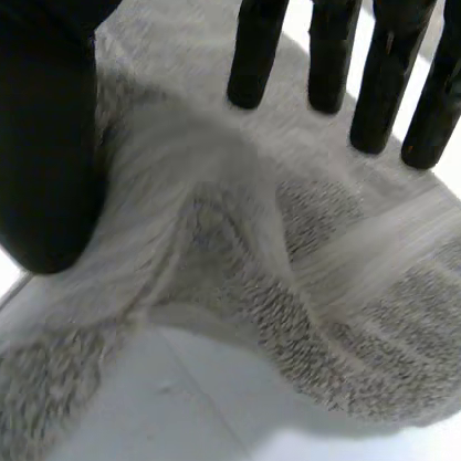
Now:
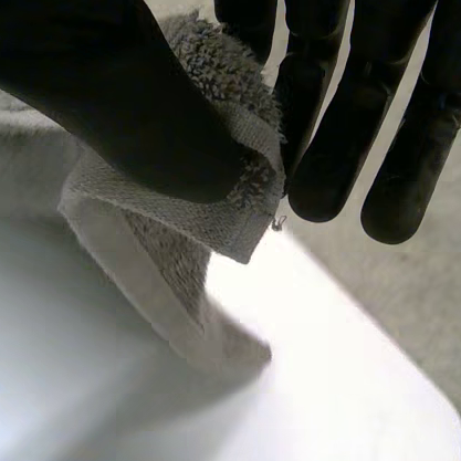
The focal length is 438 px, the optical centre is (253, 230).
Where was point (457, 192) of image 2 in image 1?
out of view
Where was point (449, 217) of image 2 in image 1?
out of view
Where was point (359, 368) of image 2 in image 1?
out of view
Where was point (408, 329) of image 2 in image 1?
out of view
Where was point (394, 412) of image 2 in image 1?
out of view
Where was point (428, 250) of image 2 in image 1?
out of view
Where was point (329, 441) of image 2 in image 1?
out of view
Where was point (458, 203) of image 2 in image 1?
out of view
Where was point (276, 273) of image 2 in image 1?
out of view
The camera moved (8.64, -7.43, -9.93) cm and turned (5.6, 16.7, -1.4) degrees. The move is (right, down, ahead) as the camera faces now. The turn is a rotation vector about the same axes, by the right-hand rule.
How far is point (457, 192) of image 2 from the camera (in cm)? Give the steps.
In image 1: out of view, so can't triangulate
Estimated depth ≈ 59.8 cm
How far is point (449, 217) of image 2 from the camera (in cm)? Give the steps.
In image 1: out of view, so can't triangulate
Estimated depth ≈ 60.9 cm
